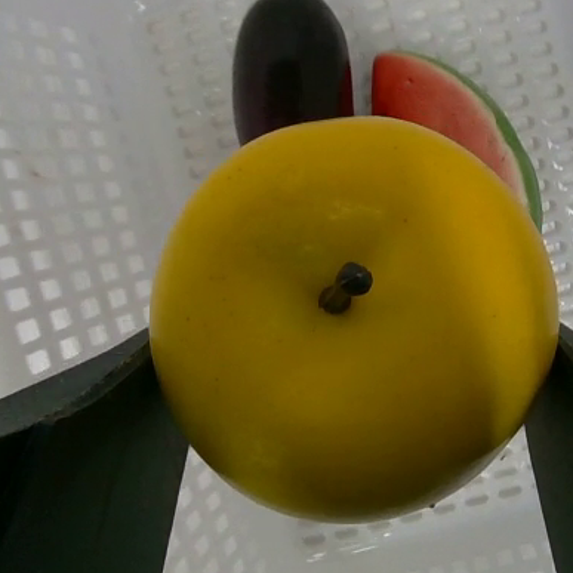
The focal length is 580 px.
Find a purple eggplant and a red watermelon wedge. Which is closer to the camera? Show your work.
Purple eggplant: pixel (290, 57), depth ~ 20.7 cm
Red watermelon wedge: pixel (419, 89), depth ~ 22.9 cm
Compare the depths: 20.7 < 22.9
Closer: purple eggplant
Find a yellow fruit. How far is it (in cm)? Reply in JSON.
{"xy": [360, 412], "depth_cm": 9.3}
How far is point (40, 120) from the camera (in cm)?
19.8
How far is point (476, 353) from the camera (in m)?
0.096
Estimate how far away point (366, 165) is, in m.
0.102
